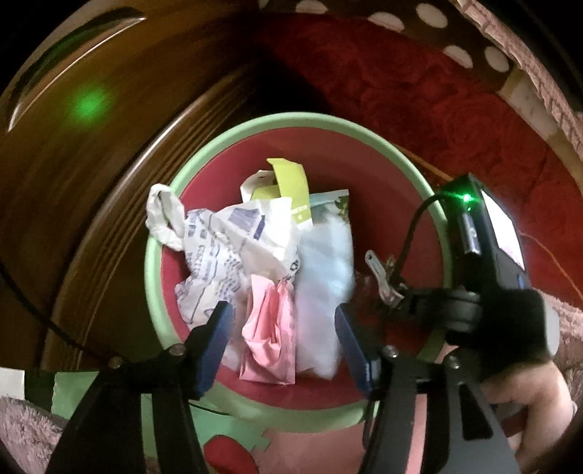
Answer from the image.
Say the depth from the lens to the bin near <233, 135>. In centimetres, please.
I'd estimate 17.7 cm.

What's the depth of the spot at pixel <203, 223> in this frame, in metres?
The spot at pixel <203, 223> sits about 0.163 m away.

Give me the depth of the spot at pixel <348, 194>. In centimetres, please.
Roughly 23.3 cm from the viewpoint.

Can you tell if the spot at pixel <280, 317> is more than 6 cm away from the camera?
Yes

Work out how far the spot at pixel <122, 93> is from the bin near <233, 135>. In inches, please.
That's roughly 4.2 in.

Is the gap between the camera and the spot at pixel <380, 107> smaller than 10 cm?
No

